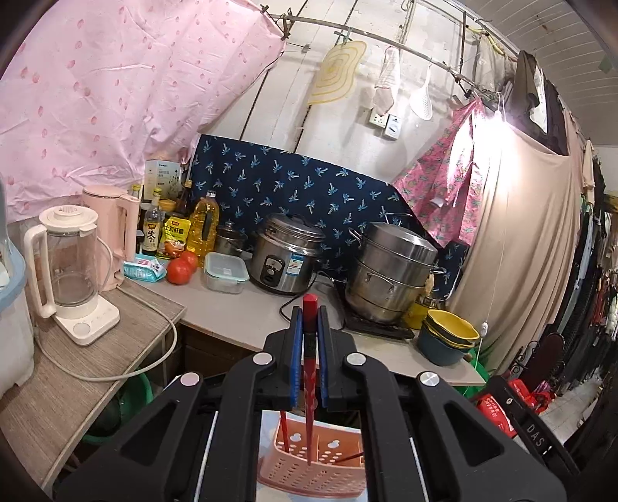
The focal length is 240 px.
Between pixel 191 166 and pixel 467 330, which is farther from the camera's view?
pixel 191 166

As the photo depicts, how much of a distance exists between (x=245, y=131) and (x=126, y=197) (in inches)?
32.75

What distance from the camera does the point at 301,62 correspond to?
98.2cm

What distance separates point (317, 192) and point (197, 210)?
52.6cm

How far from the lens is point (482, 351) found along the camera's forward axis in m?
1.077

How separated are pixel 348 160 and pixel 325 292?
2.148ft

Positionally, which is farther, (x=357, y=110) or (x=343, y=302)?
(x=357, y=110)

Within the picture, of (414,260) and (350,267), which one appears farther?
(350,267)

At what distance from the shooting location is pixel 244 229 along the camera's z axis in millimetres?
1135

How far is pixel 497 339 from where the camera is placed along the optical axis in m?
1.004

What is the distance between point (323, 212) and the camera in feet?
3.533

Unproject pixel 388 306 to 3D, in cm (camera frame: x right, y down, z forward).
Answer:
(27.3, 19.3, 77.5)

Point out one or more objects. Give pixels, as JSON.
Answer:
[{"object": "red chopstick", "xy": [309, 370]}, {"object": "pink perforated basket", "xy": [313, 475]}]

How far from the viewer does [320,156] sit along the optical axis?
1.119m

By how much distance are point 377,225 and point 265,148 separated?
0.615 metres

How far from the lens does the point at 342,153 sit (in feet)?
3.662

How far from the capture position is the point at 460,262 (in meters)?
1.035

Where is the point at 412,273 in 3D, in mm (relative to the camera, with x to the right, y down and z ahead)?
(344, 78, 743)
